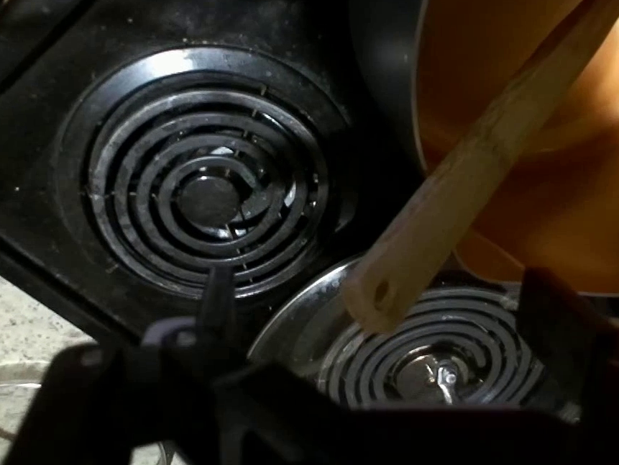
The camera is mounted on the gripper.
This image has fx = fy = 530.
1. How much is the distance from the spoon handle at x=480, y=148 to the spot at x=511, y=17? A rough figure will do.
15 centimetres
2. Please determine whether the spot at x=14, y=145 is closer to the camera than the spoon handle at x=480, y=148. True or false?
false
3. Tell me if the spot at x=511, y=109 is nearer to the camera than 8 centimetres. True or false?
false
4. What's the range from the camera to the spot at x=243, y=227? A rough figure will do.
34 centimetres
